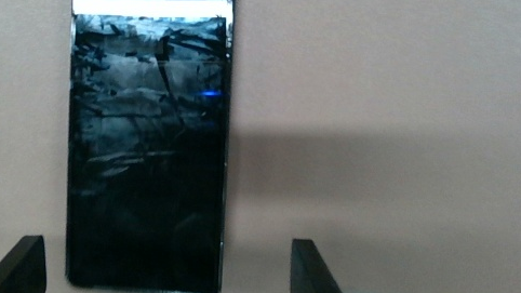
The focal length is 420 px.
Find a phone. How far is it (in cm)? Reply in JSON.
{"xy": [151, 2], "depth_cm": 17.9}
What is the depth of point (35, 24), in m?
0.195
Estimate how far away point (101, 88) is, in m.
0.182
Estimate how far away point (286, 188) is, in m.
0.197
